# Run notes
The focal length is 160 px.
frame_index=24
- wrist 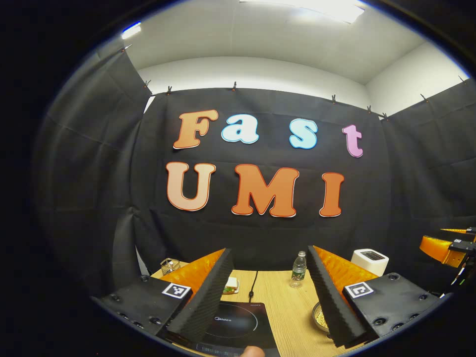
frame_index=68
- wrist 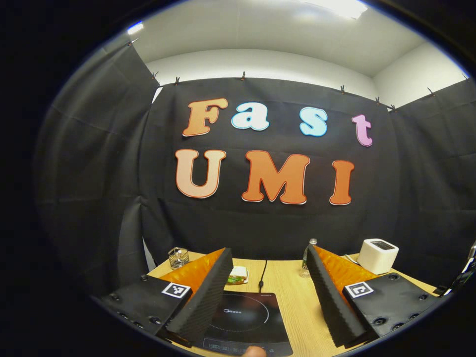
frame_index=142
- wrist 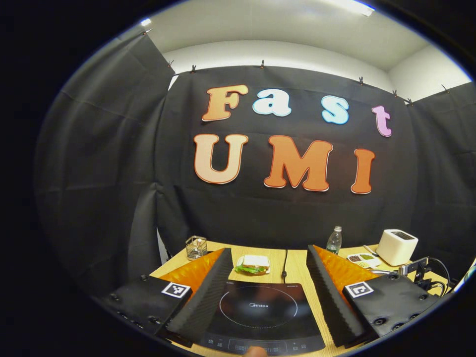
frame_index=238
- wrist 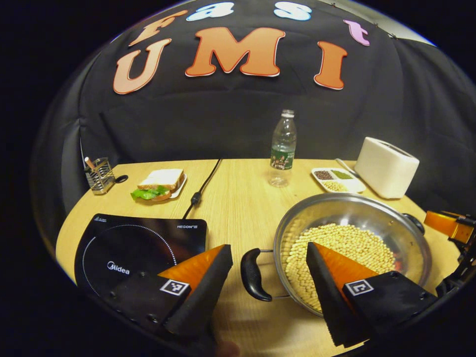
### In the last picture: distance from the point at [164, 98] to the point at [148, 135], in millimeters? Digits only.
209

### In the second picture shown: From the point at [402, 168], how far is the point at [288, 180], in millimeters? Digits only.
937

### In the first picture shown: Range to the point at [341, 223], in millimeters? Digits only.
790

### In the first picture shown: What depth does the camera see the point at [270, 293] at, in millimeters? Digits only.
515

